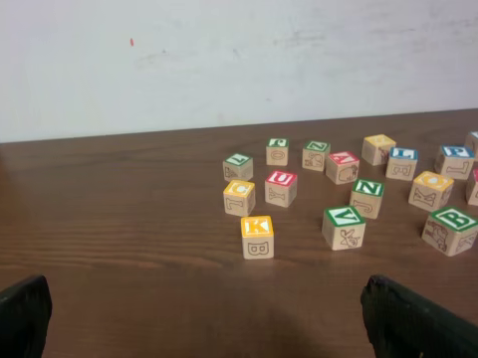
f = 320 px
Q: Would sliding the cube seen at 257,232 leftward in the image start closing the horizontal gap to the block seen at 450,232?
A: no
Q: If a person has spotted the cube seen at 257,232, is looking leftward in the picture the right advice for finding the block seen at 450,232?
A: no
